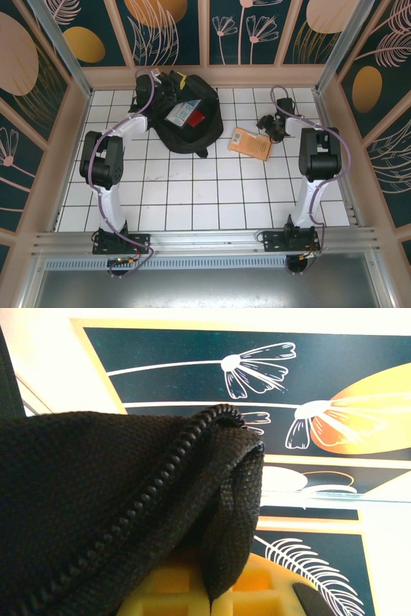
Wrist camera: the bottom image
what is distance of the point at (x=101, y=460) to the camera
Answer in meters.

0.058 meters.

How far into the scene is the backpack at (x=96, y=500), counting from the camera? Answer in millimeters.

56 millimeters.

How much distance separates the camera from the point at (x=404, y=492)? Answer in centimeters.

72.8 centimeters.

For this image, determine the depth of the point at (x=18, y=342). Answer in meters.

0.287 meters.

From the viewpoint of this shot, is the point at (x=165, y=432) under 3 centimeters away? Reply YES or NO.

NO.

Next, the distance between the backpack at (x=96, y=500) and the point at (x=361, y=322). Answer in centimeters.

30.6 centimeters.

